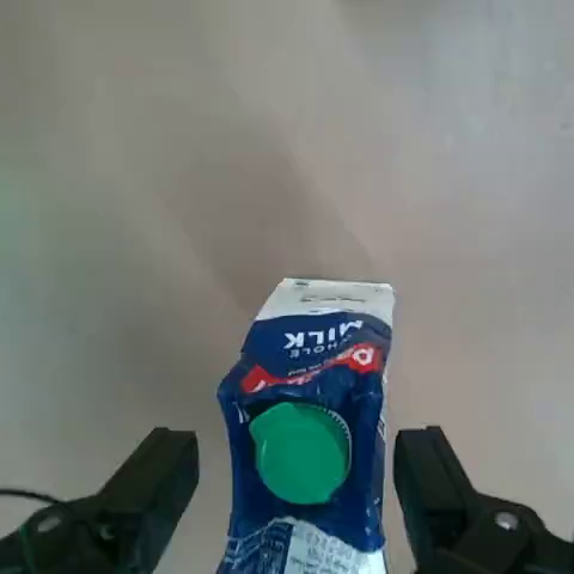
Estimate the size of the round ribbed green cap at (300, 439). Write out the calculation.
True size ≈ 3.4 cm
Edges: (300, 403), (300, 504)
Size in the image = 504 - 403 = 101 px
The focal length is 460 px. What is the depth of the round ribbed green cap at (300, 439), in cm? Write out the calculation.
Depth = focal length × true size / size in the image = 460 × 3.4 / 101 = 15.5 cm
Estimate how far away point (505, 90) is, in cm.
28.4
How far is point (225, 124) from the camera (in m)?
0.303
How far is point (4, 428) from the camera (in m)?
0.385
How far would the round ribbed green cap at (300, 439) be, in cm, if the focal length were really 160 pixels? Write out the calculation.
Depth = focal length × true size / size in the image = 160 × 3.4 / 101 = 5.4 cm
